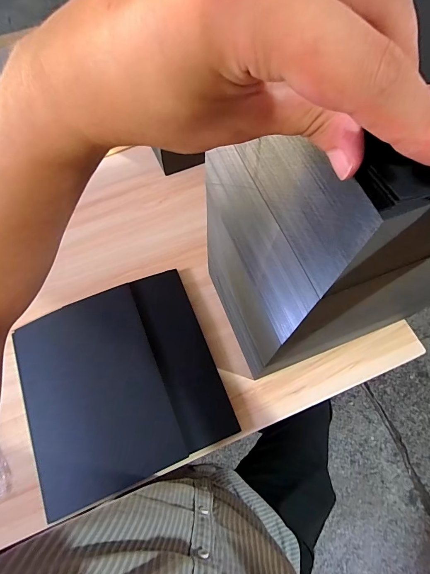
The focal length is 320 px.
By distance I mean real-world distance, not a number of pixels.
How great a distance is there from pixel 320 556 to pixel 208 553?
97.7 cm

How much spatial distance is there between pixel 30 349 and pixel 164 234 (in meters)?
0.309

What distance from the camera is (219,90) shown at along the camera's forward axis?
0.319 feet

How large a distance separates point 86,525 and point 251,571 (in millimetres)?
194

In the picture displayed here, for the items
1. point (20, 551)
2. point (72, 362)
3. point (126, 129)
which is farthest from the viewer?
point (72, 362)

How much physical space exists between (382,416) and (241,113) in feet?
4.436

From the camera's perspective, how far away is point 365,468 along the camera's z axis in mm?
1119

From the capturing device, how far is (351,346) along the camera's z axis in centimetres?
53.0

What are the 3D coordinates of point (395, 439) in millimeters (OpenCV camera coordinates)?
(654, 552, 1158)

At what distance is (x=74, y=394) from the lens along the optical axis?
1.626ft

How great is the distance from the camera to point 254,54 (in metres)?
0.081

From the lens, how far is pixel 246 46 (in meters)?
0.080

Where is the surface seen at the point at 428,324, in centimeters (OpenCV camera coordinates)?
(87.6, 15.2, 131.1)

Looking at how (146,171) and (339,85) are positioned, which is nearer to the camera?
(339,85)

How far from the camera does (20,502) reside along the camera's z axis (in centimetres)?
45.1

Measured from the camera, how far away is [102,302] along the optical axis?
0.540 meters

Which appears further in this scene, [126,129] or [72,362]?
[72,362]

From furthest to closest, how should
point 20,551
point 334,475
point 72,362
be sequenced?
1. point 334,475
2. point 72,362
3. point 20,551

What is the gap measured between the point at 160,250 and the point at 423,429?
1186 mm

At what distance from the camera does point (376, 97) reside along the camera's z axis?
3.37 inches

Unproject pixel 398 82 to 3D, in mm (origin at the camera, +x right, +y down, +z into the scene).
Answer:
(48, -54, 84)

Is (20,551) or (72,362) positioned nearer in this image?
(20,551)

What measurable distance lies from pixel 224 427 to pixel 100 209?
46.8cm
